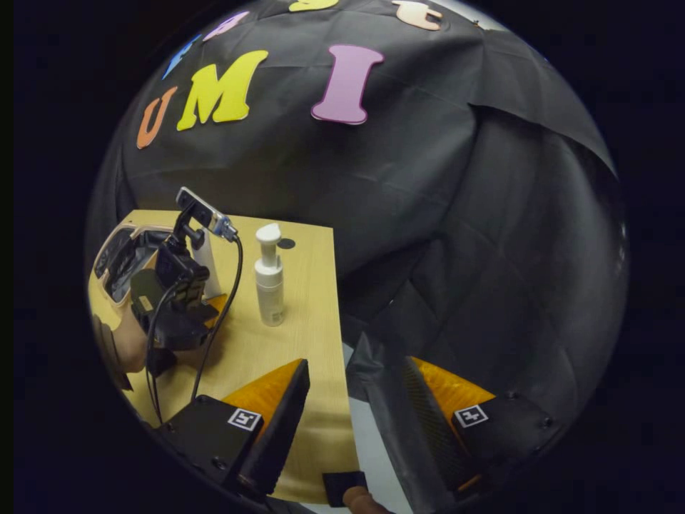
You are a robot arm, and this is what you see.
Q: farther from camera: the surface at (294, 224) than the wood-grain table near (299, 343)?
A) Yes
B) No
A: A
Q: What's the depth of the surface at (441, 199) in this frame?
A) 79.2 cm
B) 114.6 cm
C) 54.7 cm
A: A
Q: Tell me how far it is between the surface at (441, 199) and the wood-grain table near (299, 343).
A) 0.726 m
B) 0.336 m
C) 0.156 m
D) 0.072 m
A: A
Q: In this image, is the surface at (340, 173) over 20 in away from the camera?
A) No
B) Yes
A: B
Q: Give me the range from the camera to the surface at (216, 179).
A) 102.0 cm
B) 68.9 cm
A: B
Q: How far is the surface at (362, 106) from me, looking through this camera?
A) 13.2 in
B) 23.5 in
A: B
